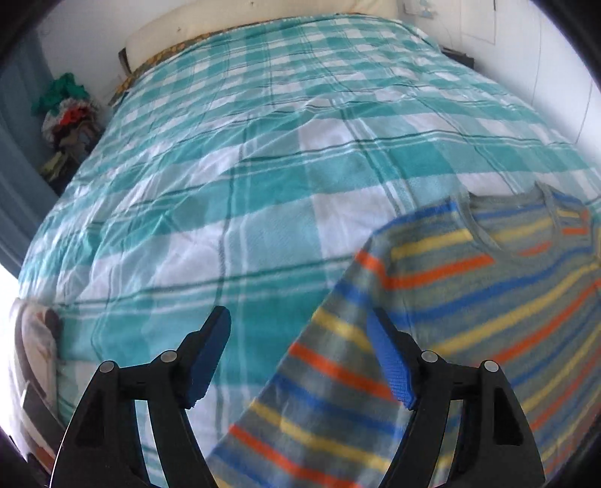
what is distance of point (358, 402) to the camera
12 cm
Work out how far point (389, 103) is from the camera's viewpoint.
31 cm
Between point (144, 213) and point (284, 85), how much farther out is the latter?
20 cm
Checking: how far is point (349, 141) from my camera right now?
26 cm
